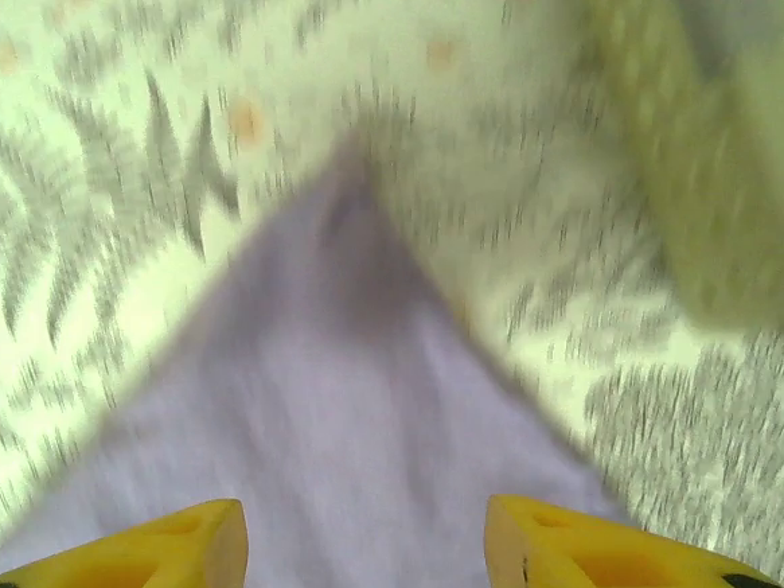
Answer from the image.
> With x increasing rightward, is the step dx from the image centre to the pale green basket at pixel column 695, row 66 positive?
Yes.
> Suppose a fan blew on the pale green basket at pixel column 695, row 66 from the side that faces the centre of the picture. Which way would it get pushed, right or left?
Right.
